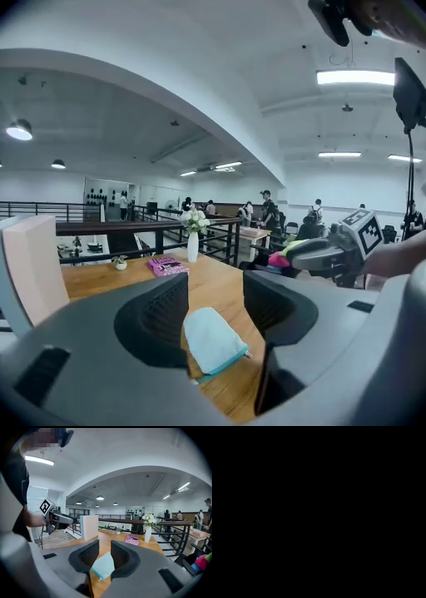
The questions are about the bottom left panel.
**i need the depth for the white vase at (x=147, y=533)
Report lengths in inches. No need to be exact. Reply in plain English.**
Looks like 19 inches.

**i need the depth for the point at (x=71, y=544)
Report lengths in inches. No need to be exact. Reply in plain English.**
Looks like 18 inches.

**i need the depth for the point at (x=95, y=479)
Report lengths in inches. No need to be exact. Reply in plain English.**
Looks like 50 inches.

